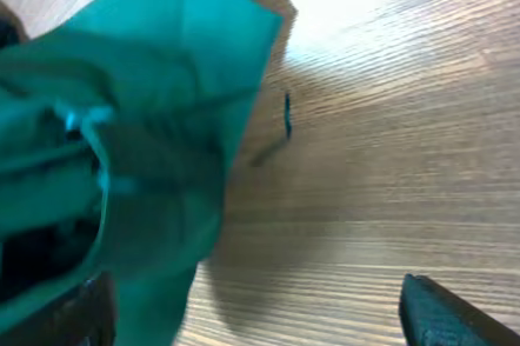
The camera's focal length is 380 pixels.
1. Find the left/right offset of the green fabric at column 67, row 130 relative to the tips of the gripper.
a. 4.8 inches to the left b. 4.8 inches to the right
a
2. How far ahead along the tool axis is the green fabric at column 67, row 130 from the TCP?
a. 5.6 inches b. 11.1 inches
a
